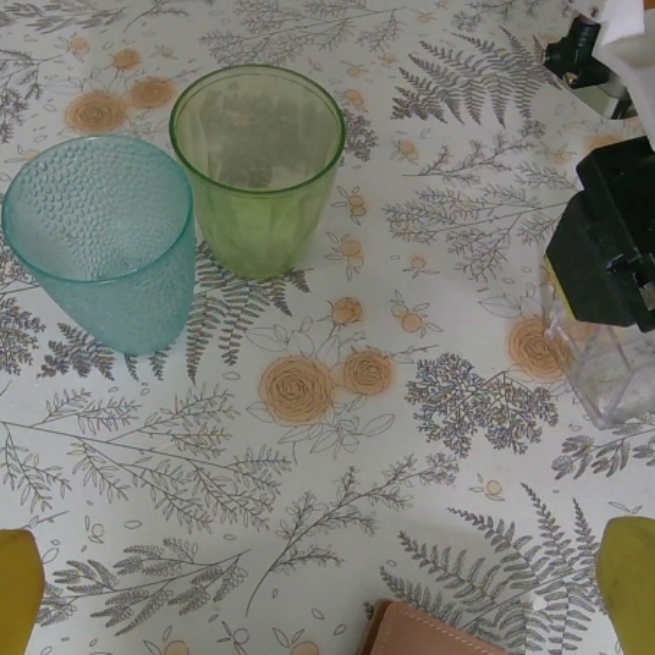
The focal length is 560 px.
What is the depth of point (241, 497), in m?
0.28
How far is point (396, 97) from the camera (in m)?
0.41
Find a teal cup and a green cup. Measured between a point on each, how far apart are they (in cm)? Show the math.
Teal cup: pixel (108, 238), depth: about 29.7 cm
Green cup: pixel (257, 166), depth: about 32.2 cm
Offset in the image plane: about 8.9 cm
Depth offset = 32.2 - 29.7 = 2.5 cm
Straight-line distance = sqrt(offset in the image plane^2 + depth offset^2) = sqrt(8.9^2 + 2.5^2) = 9.2 cm
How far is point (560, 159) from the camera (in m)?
0.40
